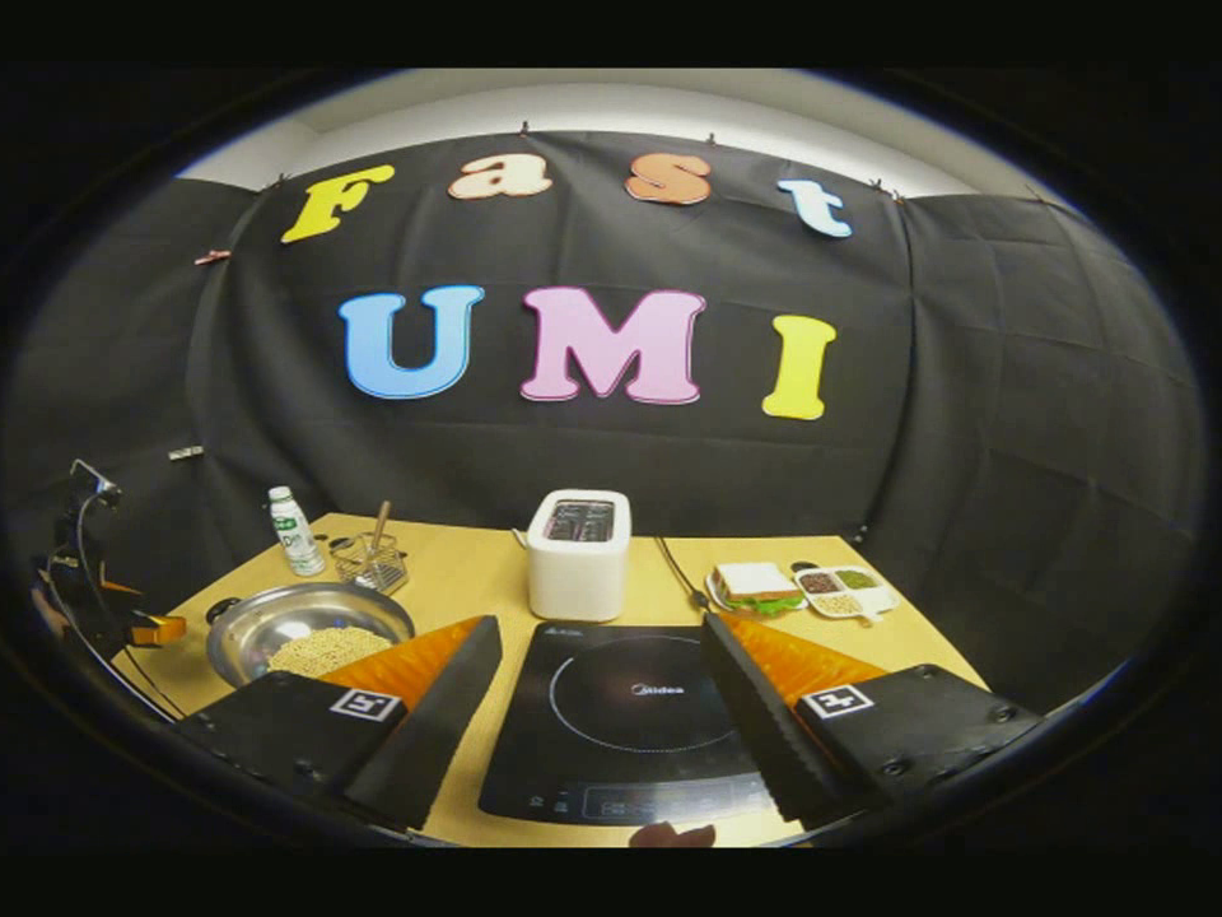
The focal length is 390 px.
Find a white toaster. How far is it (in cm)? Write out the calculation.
Position in the image: (578, 536)
Opposite edges: (529, 552), (627, 557)
Size in pixels = √((627 − 529)² + (557 − 552)²) = 98 px
Physical size ≈ 11.1 cm
Distance from the camera = focal length × physical size / size in pixels = 390 × 11.1 / 98 = 44.2 cm
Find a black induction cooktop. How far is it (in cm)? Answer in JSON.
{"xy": [618, 753], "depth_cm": 24.0}
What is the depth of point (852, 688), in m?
0.066
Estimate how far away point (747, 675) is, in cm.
9.2
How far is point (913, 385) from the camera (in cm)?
68.8
